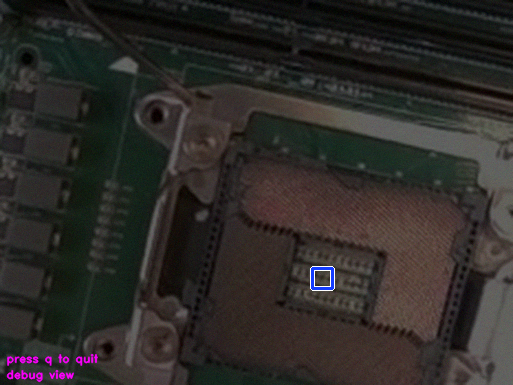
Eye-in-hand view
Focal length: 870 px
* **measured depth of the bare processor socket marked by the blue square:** 7.9 inches
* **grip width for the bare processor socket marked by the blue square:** 2.3 inches
